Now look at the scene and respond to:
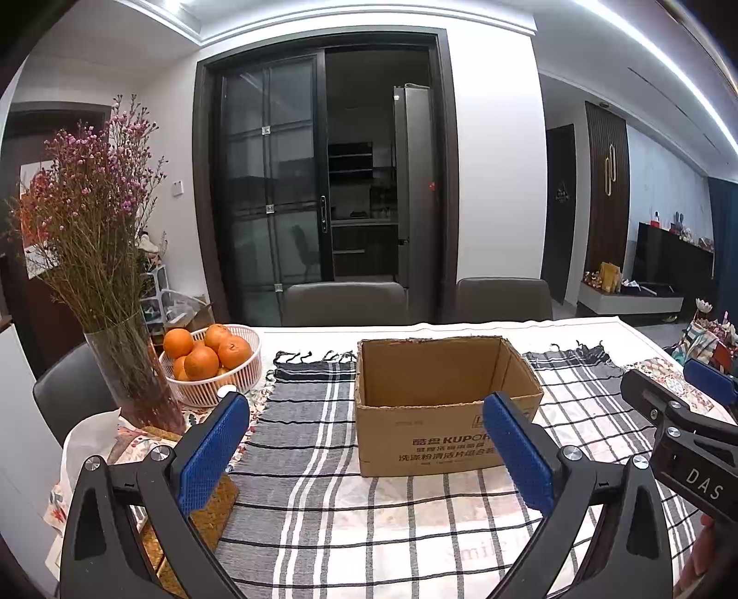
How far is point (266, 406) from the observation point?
1.661ft

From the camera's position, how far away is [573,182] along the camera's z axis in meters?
2.246

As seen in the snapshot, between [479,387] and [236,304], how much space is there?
1.776 metres

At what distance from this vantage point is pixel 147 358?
1.187 feet

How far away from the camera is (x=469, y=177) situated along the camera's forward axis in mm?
1370

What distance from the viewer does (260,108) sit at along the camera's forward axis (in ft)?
4.299

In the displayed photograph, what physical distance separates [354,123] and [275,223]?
2350 millimetres

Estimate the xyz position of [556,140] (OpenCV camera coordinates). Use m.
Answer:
(2.275, -2.060, 2.327)

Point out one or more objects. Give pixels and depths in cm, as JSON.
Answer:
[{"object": "checked tablecloth", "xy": [323, 521], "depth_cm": 29.3}, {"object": "open brown cardboard box", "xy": [443, 406], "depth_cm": 29.1}, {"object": "woven mat", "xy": [203, 516], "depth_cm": 22.8}]

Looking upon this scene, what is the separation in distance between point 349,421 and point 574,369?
1.789 feet

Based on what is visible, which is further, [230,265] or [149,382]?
[230,265]

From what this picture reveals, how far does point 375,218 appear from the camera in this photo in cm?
348.9

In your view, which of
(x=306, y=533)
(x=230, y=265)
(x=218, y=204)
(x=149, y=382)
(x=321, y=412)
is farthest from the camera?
(x=230, y=265)

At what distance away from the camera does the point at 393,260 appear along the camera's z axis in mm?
3500

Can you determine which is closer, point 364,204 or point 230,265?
point 230,265

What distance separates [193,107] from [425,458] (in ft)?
6.773

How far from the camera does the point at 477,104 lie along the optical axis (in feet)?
3.896

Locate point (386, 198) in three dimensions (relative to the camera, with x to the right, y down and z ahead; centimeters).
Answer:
(27.0, -151.2, 353.3)
